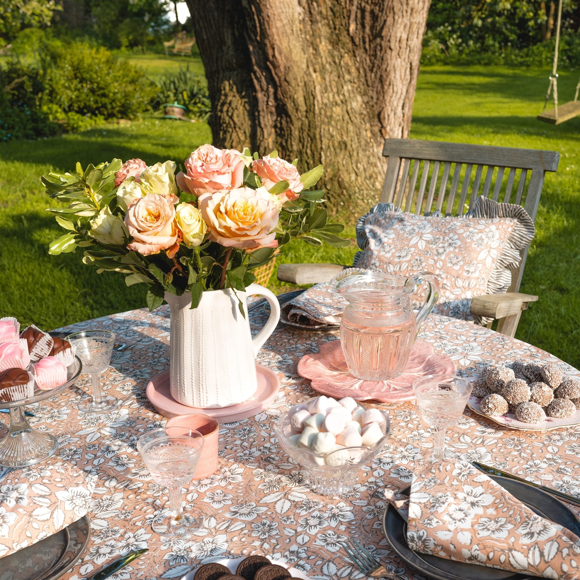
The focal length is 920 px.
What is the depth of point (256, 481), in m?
1.43
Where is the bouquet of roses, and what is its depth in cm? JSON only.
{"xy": [188, 219], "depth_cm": 140.7}
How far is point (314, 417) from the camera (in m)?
1.41
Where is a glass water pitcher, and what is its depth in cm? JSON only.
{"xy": [380, 319], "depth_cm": 162.6}
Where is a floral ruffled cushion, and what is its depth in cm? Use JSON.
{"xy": [447, 249], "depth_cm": 232.2}
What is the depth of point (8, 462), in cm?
147.1
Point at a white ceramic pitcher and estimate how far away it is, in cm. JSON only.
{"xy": [215, 347], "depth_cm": 156.1}
